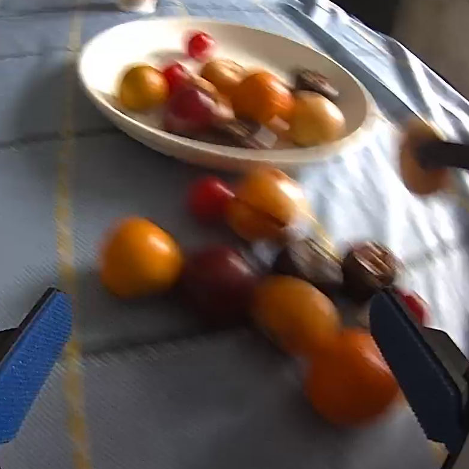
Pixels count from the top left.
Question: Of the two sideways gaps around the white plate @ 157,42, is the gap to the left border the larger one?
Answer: no

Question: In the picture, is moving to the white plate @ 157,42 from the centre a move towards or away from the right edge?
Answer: away from

